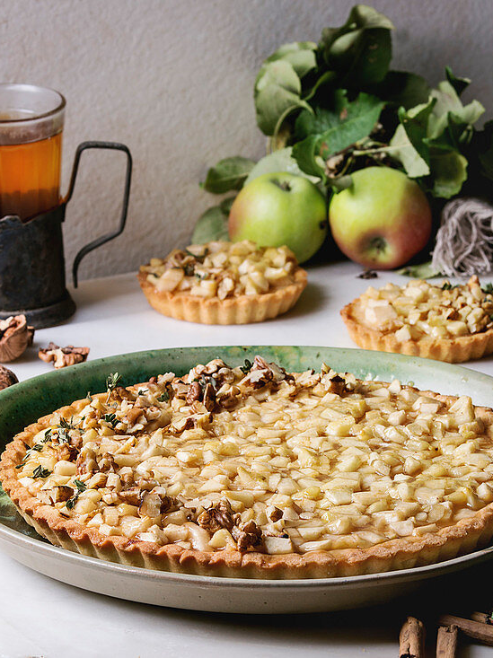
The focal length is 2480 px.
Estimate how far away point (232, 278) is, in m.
1.477
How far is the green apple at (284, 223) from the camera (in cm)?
154.7
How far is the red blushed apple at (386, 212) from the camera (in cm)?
154.5
